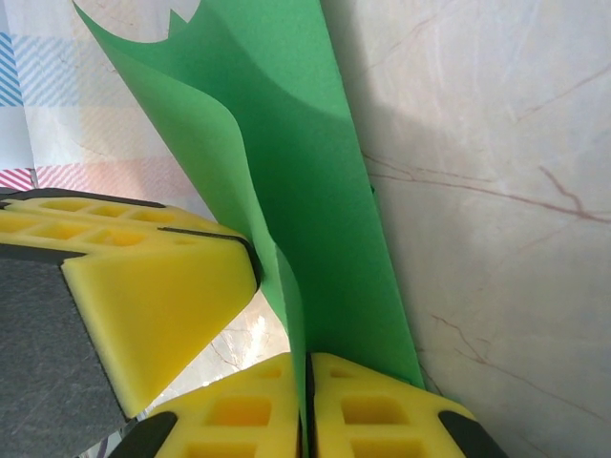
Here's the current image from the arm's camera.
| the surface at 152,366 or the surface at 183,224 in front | The surface at 152,366 |
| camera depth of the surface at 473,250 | 0.06 m |
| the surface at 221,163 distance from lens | 0.10 m |
